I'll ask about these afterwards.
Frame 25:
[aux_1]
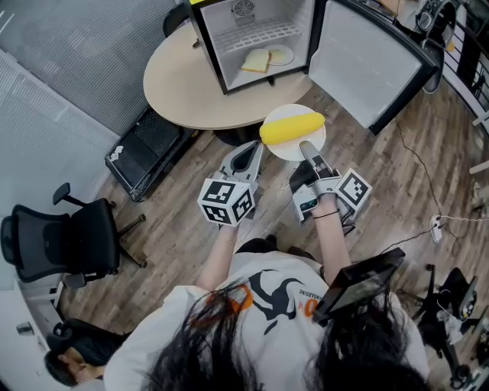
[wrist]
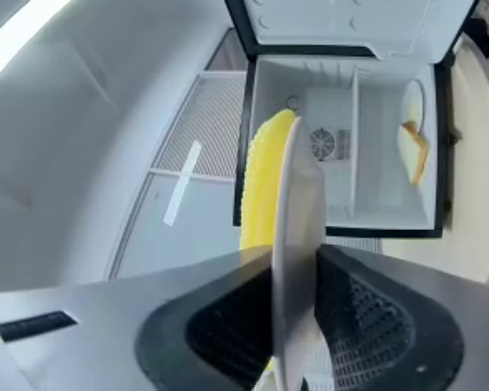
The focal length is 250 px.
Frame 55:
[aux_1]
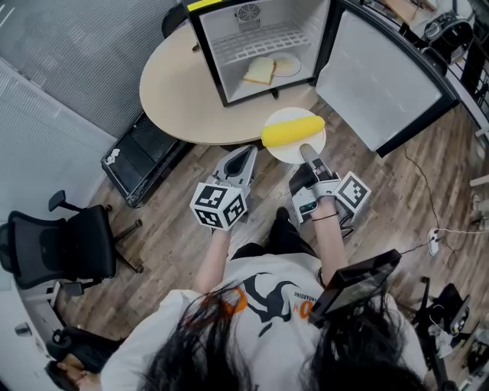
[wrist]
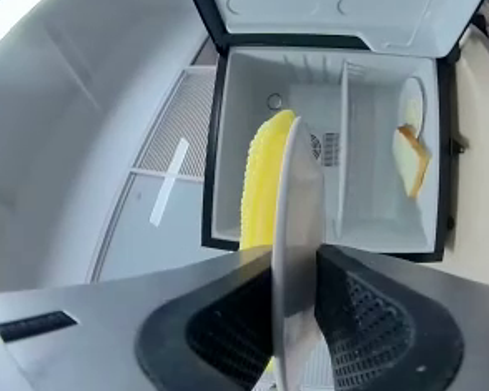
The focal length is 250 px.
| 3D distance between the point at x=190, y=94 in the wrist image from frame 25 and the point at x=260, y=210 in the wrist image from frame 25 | 2.31 m |
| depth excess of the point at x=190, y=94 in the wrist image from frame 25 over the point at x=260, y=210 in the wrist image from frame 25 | 2.06 m |
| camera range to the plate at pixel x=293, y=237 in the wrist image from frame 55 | 0.10 m |
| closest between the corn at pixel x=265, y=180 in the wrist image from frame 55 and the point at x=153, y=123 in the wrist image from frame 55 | the corn at pixel x=265, y=180 in the wrist image from frame 55 |
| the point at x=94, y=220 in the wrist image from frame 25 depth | 1.92 m |
